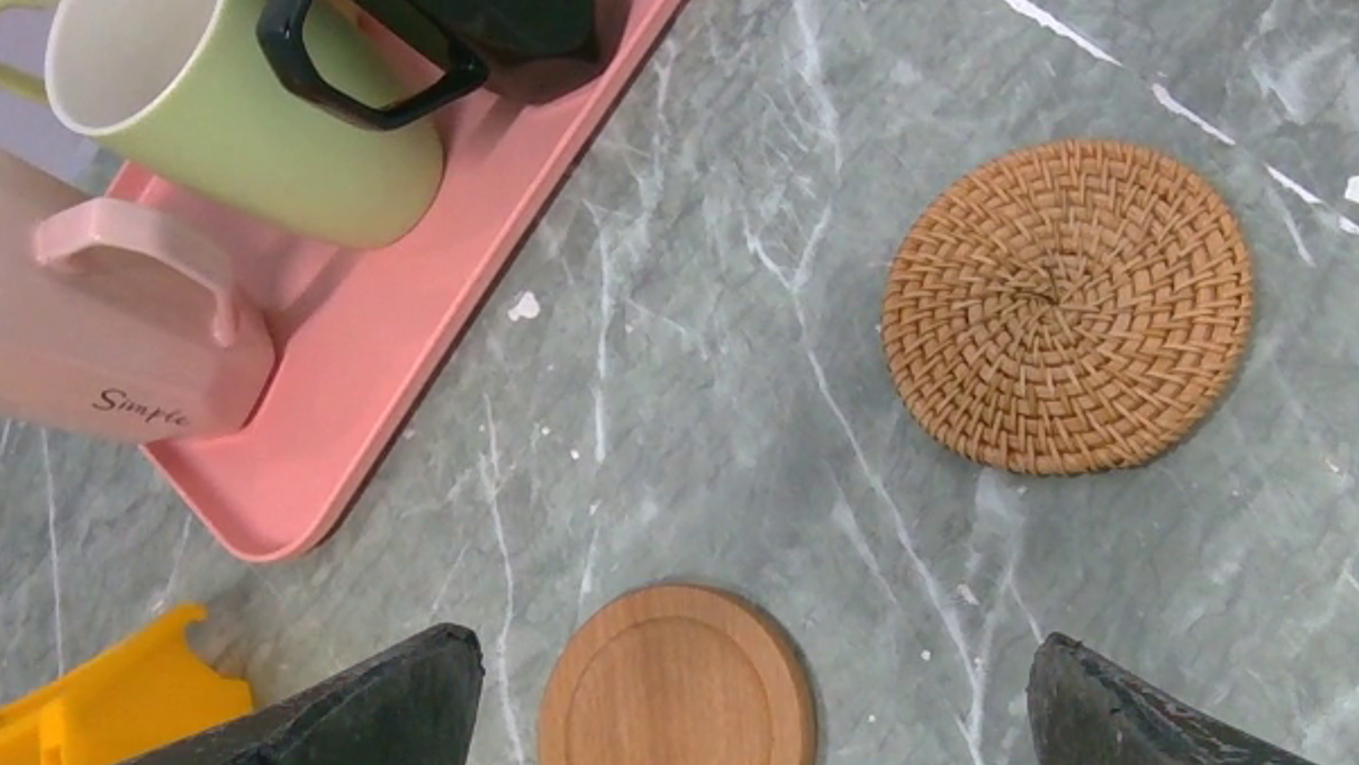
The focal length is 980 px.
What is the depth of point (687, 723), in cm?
28.4
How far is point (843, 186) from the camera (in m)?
0.31
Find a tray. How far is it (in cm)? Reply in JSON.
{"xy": [369, 310], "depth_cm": 37.3}
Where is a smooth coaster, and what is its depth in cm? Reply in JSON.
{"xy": [680, 716], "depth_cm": 28.5}
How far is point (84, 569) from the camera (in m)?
0.41
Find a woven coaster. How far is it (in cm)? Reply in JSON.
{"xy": [1073, 285], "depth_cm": 26.5}
